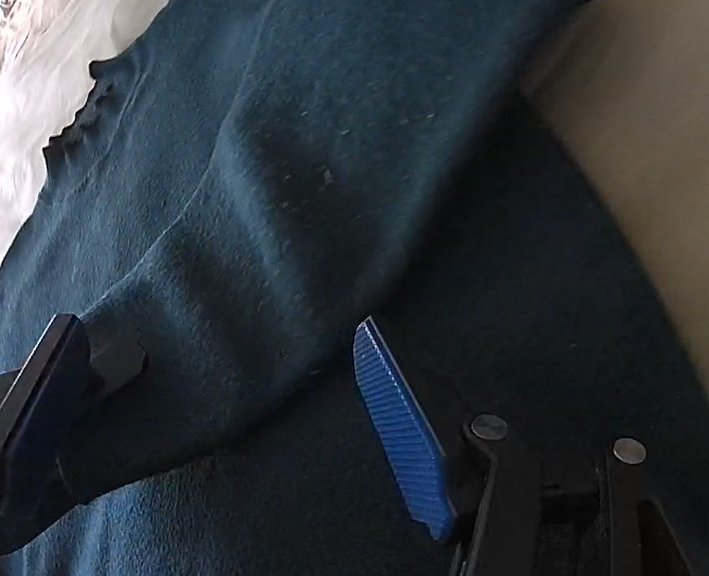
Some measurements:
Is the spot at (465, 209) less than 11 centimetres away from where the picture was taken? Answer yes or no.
No

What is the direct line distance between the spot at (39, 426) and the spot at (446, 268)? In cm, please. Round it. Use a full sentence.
The direct distance between the spot at (39, 426) and the spot at (446, 268) works out to 12 centimetres.

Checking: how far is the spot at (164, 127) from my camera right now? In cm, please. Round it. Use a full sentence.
From the viewpoint of this photo, the spot at (164, 127) is 27 centimetres away.

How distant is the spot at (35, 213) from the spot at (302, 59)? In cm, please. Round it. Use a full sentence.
The direct distance between the spot at (302, 59) and the spot at (35, 213) works out to 34 centimetres.

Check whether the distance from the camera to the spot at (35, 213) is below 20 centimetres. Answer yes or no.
No

